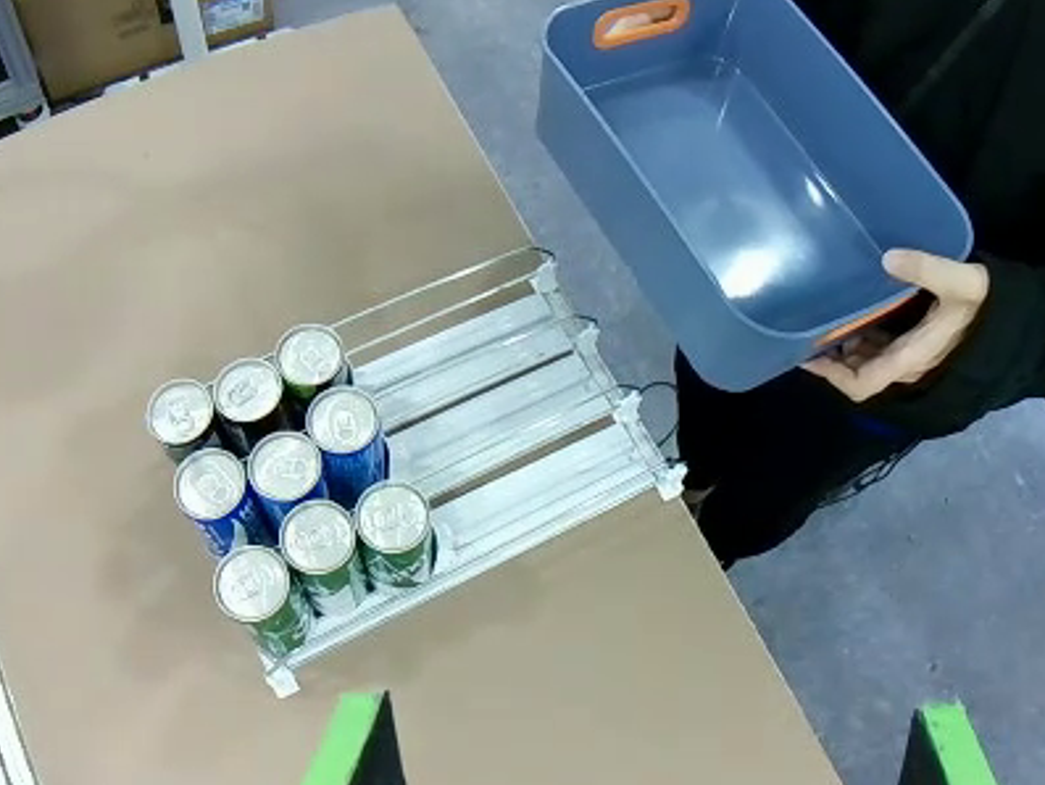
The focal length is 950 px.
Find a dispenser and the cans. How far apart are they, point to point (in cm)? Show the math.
Dispenser: pixel (501, 396), depth ≈ 81.9 cm
Cans: pixel (282, 493), depth ≈ 61.0 cm
Difference in the image plane ≈ 14.5 cm
Depth difference = 81.9 - 61.0 = 20.9 cm
Distance = √(difference in the image plane² + depth difference²) = √(14.5² + 20.9²) = 25.4 cm
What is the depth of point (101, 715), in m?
0.655
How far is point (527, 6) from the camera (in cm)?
219.8
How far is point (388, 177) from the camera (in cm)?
89.0
